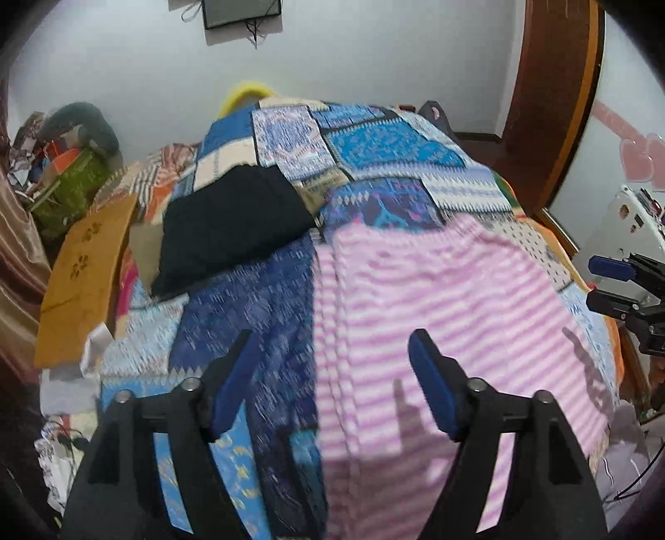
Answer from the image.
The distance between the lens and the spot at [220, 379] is 77 millimetres.
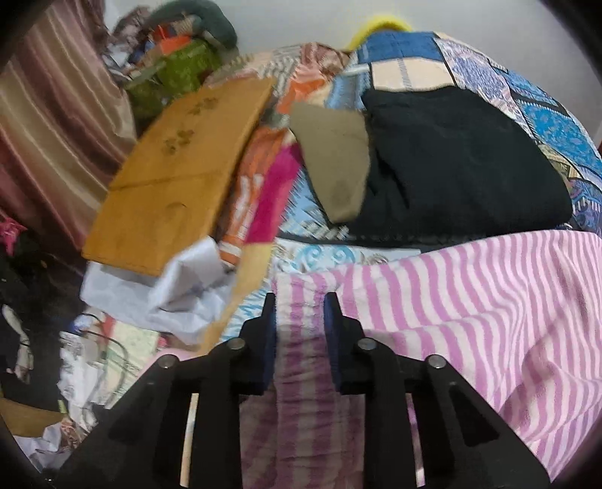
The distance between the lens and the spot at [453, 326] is 104 millimetres.
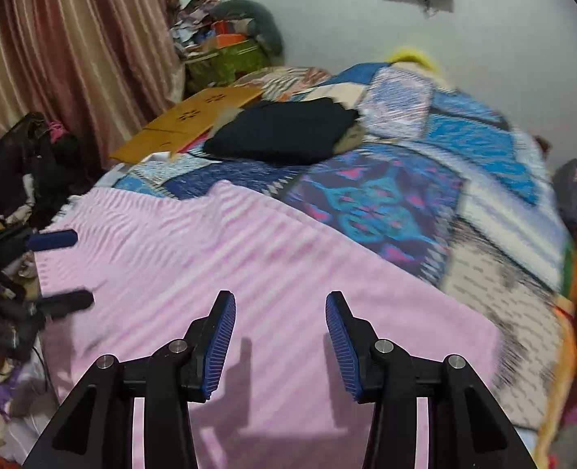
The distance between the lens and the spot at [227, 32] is 1258 millimetres.
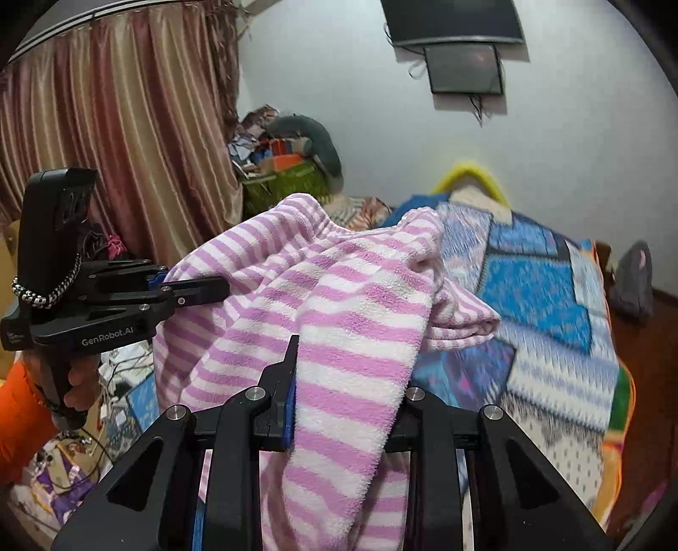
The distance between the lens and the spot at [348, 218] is 1085 millimetres.
